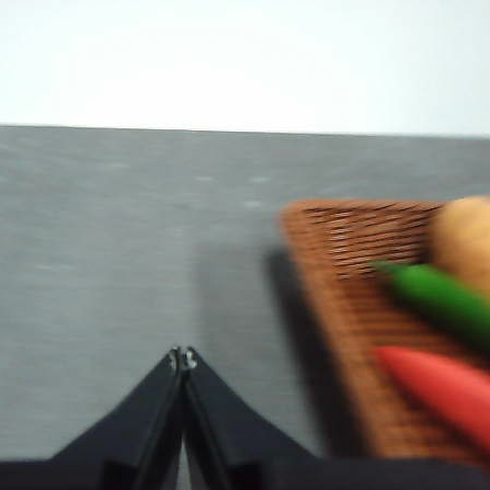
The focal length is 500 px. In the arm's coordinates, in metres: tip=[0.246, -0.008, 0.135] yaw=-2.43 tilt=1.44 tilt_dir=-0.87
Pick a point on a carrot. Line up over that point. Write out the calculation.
Carrot: pixel (466, 397)
Spot straight below the gripper: below the image
Error right in the image ≈ 0.154 m
Error up in the image ≈ 0.101 m
Image right, in the arm's axes = (cos(yaw), sin(yaw)) = (cos(-2.43), sin(-2.43)) = (-0.757, -0.653)
Image up, in the arm's axes = (-sin(yaw), cos(yaw)) = (0.653, -0.757)
Move = error right × image right + error up × image up = 0.154 × (-0.757, -0.653) + 0.101 × (0.653, -0.757) = (-0.051, -0.177) m
Target = tip + move = (0.246, -0.008) + (-0.051, -0.177) = (0.195, -0.185) m
Distance to move = √((-0.051)² + (-0.177)²) = 0.184 m
Lined up already (within 0.02 m)? 0.184 ≥ 0.02, so no
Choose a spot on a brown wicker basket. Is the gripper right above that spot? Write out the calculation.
Brown wicker basket: pixel (349, 284)
Spot straight below the gripper: below the image
Error right in the image ≈ 0.137 m
Error up in the image ≈ 0.238 m
Image right, in the arm's axes = (cos(yaw), sin(yaw)) = (cos(-2.43), sin(-2.43)) = (-0.757, -0.653)
Image up, in the arm's axes = (-sin(yaw), cos(yaw)) = (0.653, -0.757)
Move = error right × image right + error up × image up = 0.137 × (-0.757, -0.653) + 0.238 × (0.653, -0.757) = (0.052, -0.270) m
Target = tip + move = (0.246, -0.008) + (0.052, -0.270) = (0.298, -0.278) m
Distance to move = √(0.052² + (-0.270)²) = 0.275 m
Lined up (within 0.02 m)? 0.275 ≥ 0.02, so no
